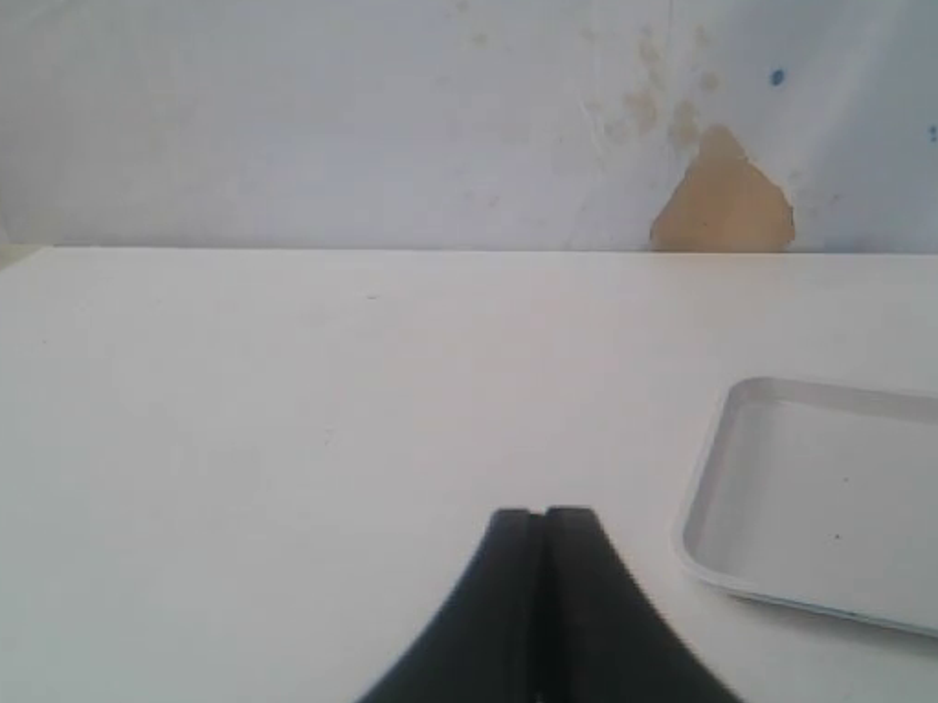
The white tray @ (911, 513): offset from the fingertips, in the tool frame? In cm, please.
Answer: The fingertips will meet the white tray @ (911, 513) after a gripper-frame move of 17.7 centimeters to the right, 16.2 centimeters down and 26.5 centimeters forward.
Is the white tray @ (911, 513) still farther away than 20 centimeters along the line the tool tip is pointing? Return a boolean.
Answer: True
